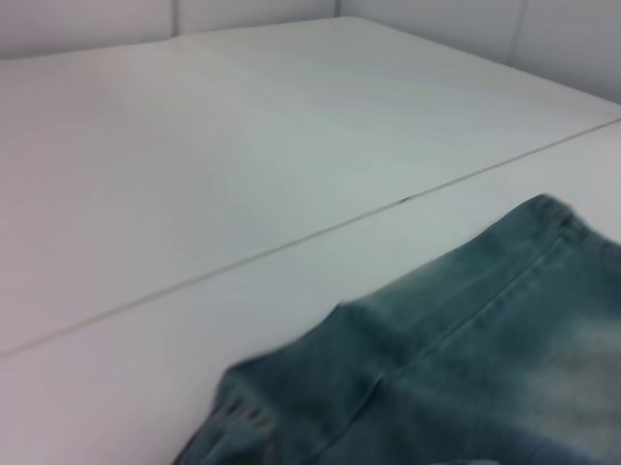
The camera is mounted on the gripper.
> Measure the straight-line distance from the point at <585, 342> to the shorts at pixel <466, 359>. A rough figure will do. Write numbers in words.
Nine centimetres.
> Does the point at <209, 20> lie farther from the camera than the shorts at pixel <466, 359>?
Yes.
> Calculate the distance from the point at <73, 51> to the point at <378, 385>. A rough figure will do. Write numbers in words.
Seventy-four centimetres.
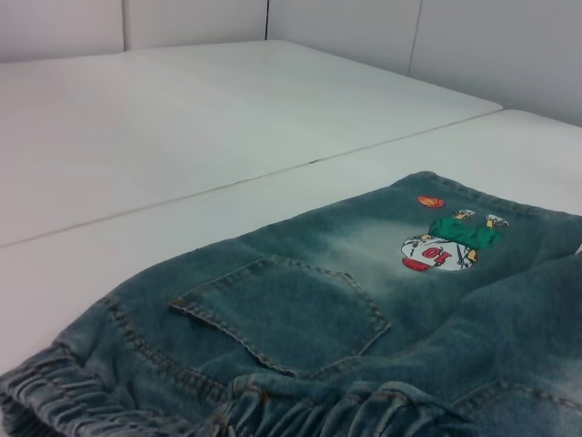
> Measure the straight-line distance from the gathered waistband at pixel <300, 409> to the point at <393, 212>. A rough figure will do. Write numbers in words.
Thirty centimetres.
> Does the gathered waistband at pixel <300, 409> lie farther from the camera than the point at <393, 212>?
No.
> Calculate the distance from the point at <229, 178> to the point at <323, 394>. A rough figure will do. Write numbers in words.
Thirty-four centimetres.
